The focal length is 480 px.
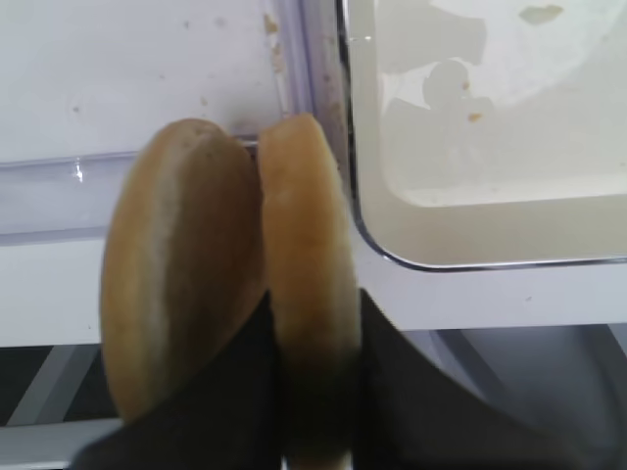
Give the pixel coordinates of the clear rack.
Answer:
(59, 195)

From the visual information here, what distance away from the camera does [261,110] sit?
0.161 meters

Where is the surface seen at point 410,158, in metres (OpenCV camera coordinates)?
(0.034, -0.019, 0.167)

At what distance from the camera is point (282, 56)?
151 mm

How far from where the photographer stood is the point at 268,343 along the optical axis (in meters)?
0.089

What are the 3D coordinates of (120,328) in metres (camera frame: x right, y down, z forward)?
(-0.037, 0.022, 0.091)

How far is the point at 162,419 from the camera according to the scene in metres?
0.064

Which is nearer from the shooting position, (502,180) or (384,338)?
(384,338)

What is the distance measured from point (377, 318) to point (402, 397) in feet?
0.094

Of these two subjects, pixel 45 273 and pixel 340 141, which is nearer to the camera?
pixel 340 141

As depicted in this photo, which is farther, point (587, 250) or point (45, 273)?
point (45, 273)

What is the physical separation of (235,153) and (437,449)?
10.5 centimetres

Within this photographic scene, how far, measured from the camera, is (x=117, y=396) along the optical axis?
0.093 meters

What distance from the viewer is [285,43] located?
149mm

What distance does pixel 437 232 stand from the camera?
0.563ft

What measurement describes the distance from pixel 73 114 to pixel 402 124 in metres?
0.111

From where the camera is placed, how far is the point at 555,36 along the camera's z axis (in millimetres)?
143

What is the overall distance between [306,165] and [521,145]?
3.89 inches
